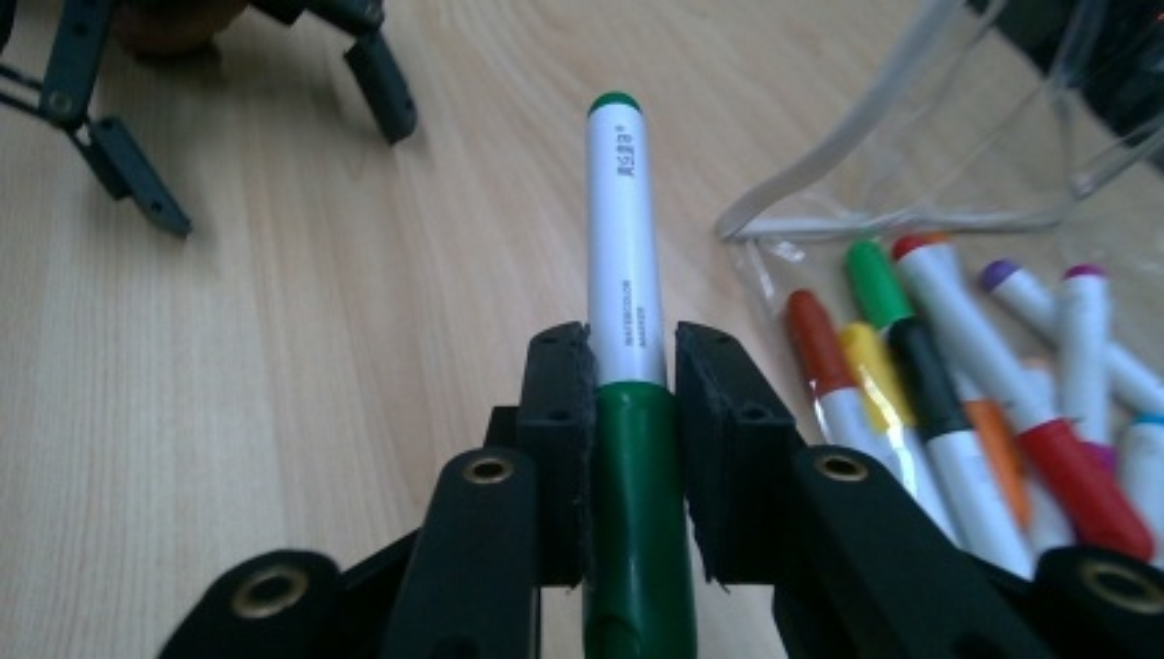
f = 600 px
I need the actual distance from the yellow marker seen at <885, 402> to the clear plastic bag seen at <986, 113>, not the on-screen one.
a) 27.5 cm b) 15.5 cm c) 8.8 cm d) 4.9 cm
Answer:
a) 27.5 cm
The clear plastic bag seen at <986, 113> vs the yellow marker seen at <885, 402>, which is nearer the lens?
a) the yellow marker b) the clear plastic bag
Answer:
a) the yellow marker
